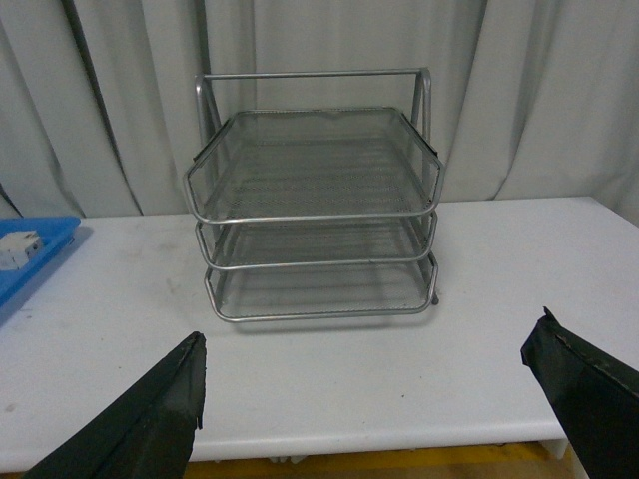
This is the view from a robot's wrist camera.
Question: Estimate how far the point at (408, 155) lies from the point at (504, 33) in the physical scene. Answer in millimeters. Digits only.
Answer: 248

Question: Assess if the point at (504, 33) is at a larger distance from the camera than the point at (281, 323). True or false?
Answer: True

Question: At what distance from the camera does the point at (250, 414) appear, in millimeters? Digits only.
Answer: 385

